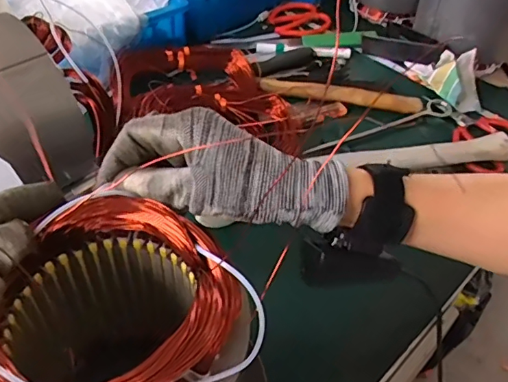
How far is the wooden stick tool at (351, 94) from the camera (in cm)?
66.3
